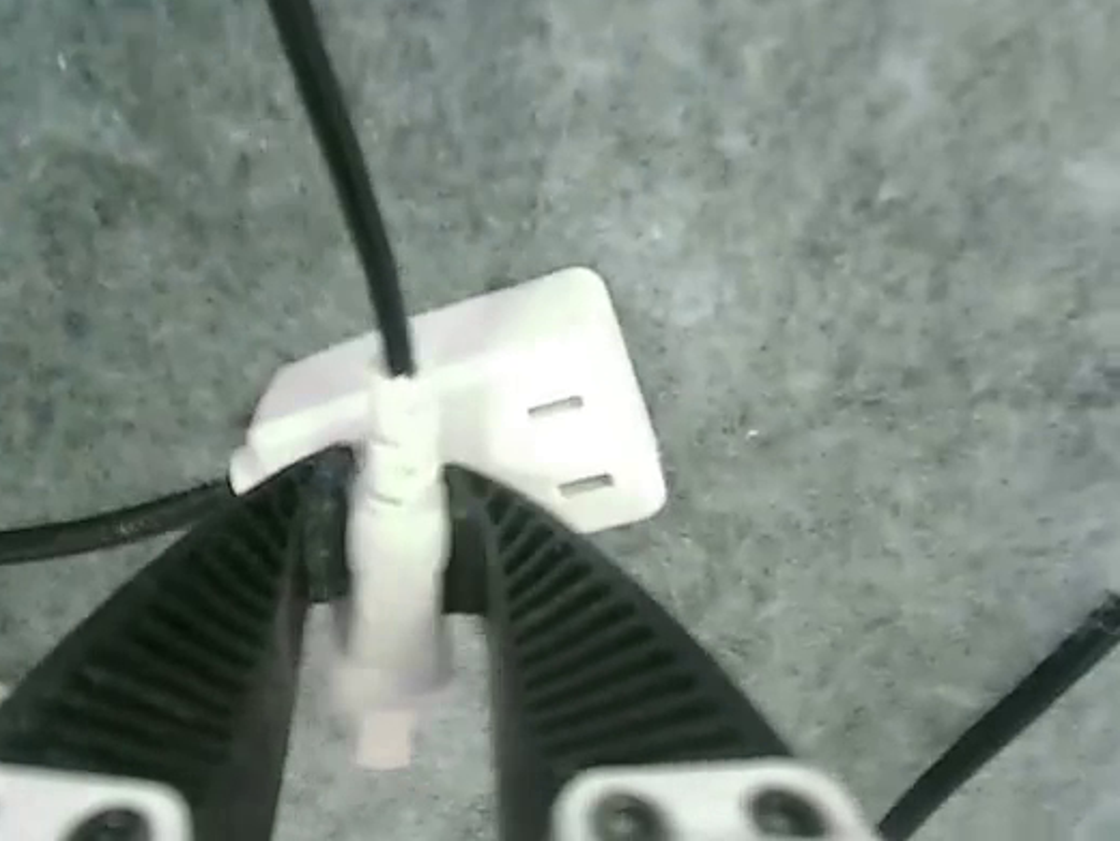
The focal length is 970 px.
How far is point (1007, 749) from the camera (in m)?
0.153
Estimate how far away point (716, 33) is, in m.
0.103
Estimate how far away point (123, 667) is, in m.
0.088
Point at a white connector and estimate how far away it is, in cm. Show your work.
Pixel: (392, 626)
Opposite edges: (351, 573), (441, 573)
Apparent span = 441 - 351 = 90 px
Physical span ≈ 1.1 cm
Depth = focal length · physical span / apparent span = 970 · 1.1 / 90 = 11.9 cm
